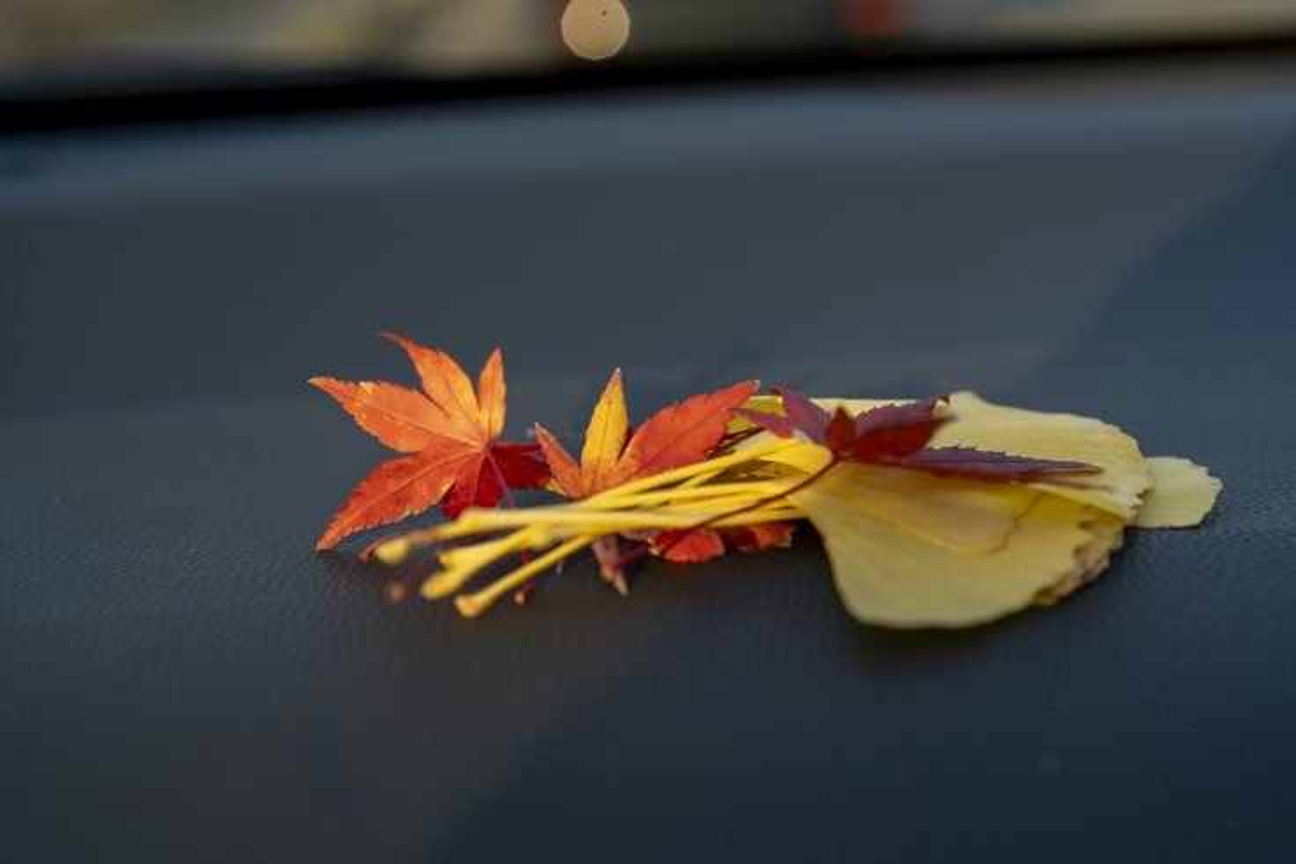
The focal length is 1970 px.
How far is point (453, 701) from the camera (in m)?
0.283
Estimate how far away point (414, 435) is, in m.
0.330
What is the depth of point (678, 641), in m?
0.295
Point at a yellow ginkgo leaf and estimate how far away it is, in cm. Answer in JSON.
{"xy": [935, 571], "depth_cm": 29.3}
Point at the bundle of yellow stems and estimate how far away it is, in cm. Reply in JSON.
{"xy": [601, 518], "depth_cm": 29.4}
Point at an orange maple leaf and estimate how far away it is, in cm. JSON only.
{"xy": [432, 442], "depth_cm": 33.0}
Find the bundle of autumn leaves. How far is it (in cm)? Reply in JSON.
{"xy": [749, 490], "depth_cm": 31.0}
